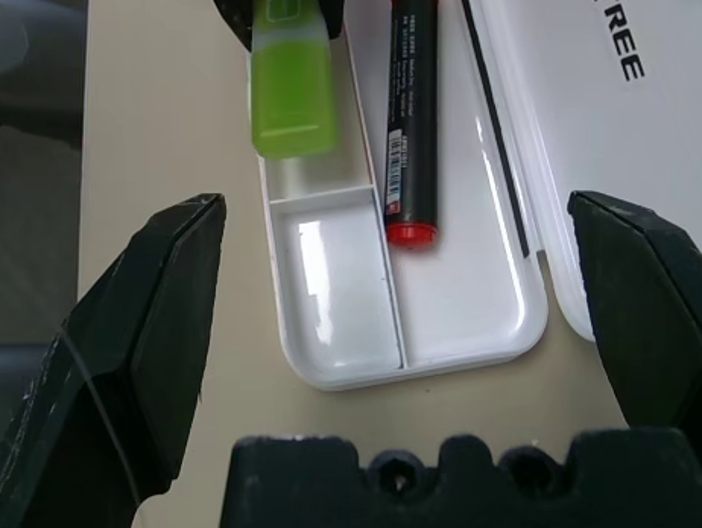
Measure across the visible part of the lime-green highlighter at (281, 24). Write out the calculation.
Actual span ≈ 2.4 cm
Endpoints: (254, 26), (323, 23)
Span in pixels = √((323 - 254)² + (26 - 23)²) = 69 px
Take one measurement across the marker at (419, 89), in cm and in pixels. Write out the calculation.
Actual span ≈ 1.7 cm
Endpoints: (389, 89), (436, 89)
Span in pixels = 436 - 389 = 47 px
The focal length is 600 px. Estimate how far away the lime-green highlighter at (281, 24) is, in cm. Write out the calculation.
Depth = focal length × actual span / span in pixels = 600 × 2.4 / 69 = 20.9 cm
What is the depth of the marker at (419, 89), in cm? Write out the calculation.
Depth = focal length × actual span / span in pixels = 600 × 1.7 / 47 = 21.7 cm
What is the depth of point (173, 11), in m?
0.244
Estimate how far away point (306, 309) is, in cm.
20.6
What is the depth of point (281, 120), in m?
0.188
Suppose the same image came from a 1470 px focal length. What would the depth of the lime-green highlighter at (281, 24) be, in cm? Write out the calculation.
Depth = focal length × actual span / span in pixels = 1470 × 2.4 / 69 = 51.1 cm
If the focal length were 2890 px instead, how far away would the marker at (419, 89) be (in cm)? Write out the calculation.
Depth = focal length × actual span / span in pixels = 2890 × 1.7 / 47 = 104.5 cm
